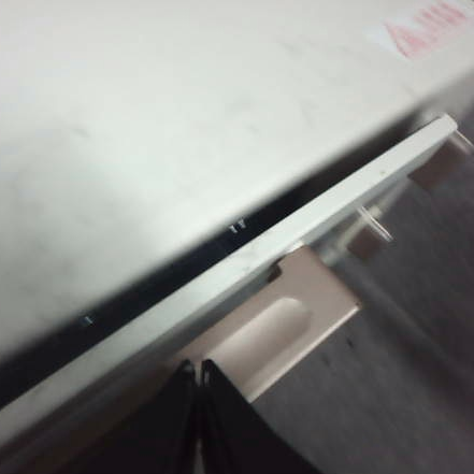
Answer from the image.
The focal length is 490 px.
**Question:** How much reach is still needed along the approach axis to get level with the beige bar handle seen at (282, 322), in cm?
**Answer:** 0.6 cm

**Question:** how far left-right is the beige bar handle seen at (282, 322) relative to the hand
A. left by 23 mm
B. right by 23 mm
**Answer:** B.

